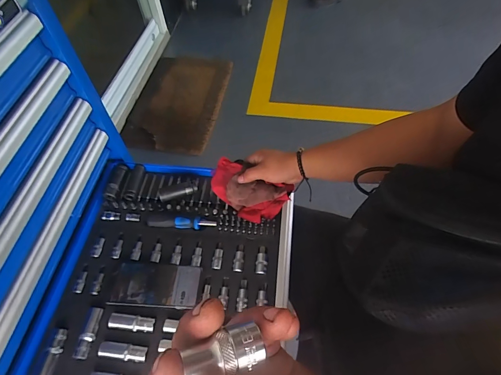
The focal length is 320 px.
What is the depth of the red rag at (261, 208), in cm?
61.3
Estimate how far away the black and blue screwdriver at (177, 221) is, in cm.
63.6
